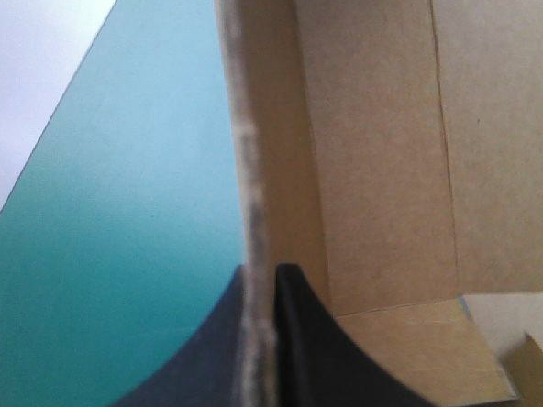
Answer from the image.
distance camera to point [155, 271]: 44.9 centimetres
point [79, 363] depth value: 46.2 centimetres
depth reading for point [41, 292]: 49.4 centimetres
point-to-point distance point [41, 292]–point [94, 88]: 23.3 centimetres
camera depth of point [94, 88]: 51.7 centimetres
